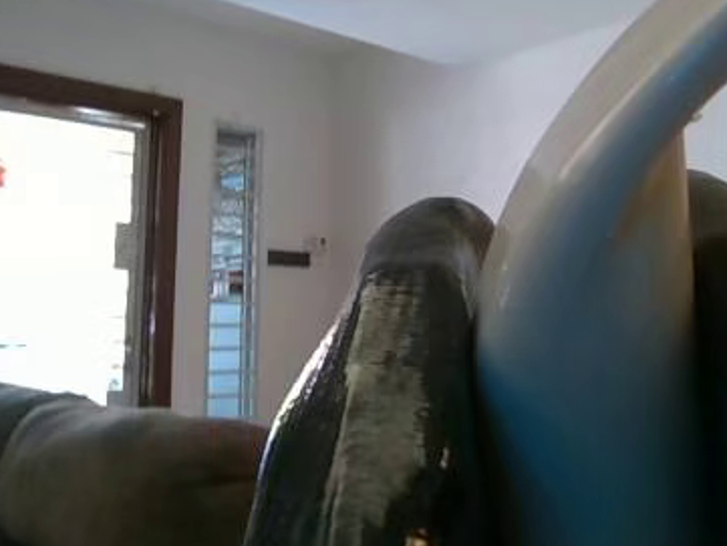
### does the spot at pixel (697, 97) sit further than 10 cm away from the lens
no

